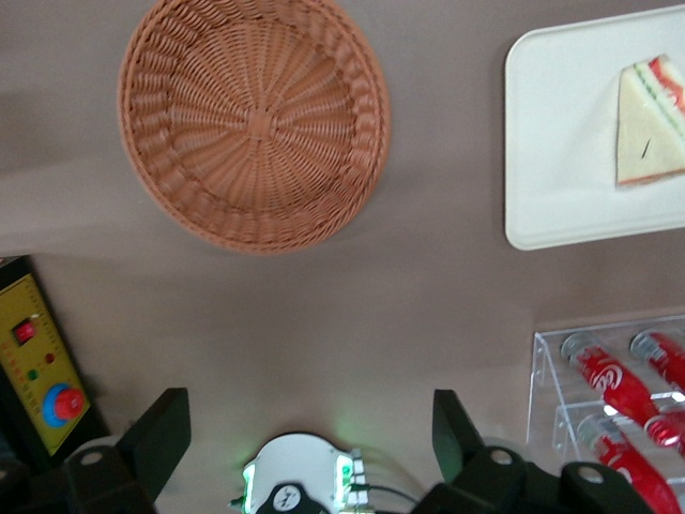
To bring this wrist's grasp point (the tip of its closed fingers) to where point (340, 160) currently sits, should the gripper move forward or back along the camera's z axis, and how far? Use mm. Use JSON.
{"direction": "forward", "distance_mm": 339}

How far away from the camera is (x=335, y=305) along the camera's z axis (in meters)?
0.599

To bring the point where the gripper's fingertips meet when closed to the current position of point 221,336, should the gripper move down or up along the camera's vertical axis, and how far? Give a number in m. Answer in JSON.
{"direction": "down", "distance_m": 0.058}

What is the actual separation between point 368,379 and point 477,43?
0.484 m

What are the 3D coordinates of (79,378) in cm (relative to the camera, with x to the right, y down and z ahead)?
(-40.2, 17.6, 62.4)

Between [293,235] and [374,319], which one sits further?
[374,319]

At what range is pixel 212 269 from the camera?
572 millimetres

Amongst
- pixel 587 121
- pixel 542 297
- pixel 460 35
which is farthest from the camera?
pixel 542 297

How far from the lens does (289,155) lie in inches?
19.72

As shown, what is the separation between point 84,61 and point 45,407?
0.441 metres

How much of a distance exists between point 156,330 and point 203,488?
335 mm

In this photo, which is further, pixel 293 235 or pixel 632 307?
pixel 632 307

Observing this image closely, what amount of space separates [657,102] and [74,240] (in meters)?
0.728

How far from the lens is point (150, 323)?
0.603m

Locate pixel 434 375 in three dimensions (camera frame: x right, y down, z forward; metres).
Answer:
(0.140, 0.178, 0.654)

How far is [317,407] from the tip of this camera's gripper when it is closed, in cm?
54.3

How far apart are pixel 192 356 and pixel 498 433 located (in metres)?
0.522

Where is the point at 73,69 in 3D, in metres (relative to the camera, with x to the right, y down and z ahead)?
(-0.309, -0.220, 0.469)

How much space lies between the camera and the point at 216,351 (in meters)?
0.626

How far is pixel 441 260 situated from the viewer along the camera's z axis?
57.5 centimetres

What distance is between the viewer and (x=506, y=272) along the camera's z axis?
0.585 m

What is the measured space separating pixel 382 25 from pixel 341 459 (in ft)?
2.103

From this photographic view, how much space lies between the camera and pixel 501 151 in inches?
20.39

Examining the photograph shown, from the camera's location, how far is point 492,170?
527 millimetres

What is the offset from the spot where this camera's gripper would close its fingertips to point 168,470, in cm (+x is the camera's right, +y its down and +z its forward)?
(-4.4, 1.4, -3.2)

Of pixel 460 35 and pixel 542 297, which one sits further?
pixel 542 297

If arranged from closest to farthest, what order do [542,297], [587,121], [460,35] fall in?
[460,35] → [587,121] → [542,297]
